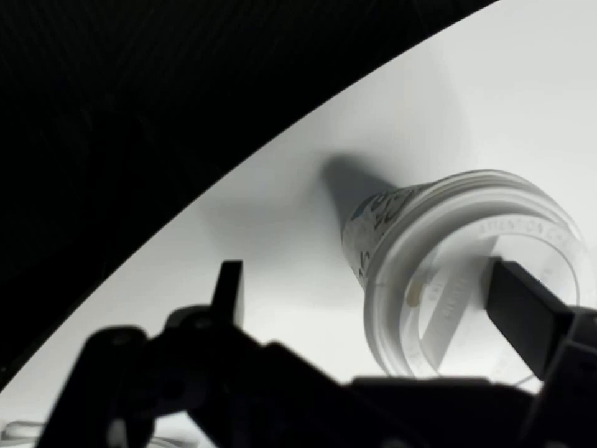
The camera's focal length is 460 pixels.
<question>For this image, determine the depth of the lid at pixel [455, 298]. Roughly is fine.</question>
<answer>Approximately 6 in.</answer>
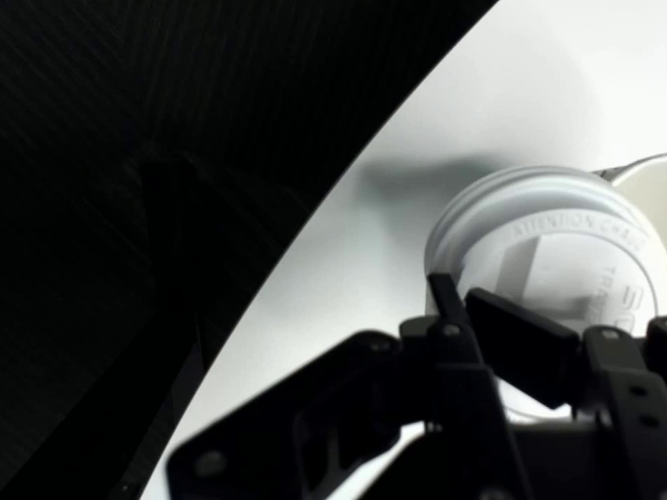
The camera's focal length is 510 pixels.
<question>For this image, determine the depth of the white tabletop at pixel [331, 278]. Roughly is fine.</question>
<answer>Approximately 11 in.</answer>
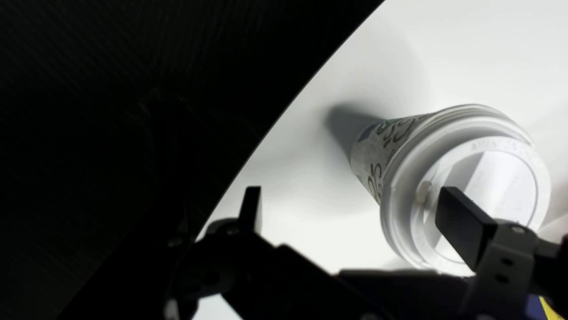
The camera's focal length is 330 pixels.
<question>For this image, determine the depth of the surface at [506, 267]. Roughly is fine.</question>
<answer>Approximately 4 in.</answer>
